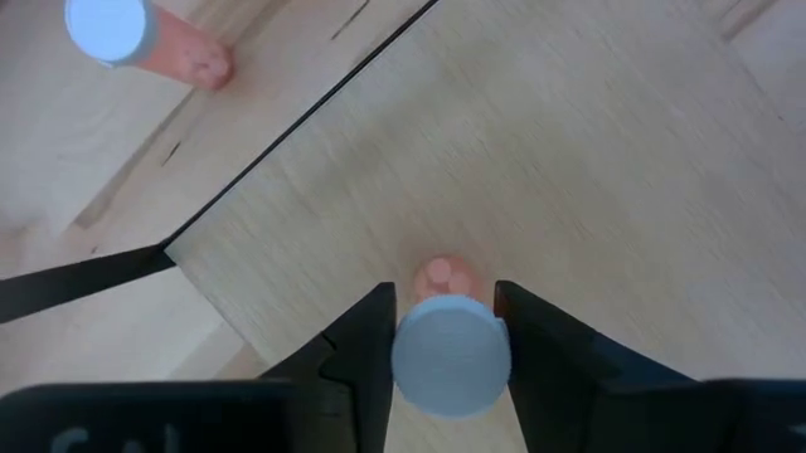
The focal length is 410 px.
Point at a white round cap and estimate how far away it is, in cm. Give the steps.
Position in the image: (451, 359)
Opposite edges: (451, 296), (451, 418)
Size in pixels = 418 - 296 = 122 px
True size ~ 2.6 cm
Distance from the camera = focal length * true size / size in pixels = 410 * 2.6 / 122 = 8.7 cm
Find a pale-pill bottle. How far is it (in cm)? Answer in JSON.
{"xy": [124, 32], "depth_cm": 12.4}
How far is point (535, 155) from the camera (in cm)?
13.3
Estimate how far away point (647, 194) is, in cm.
13.2
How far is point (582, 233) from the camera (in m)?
0.136
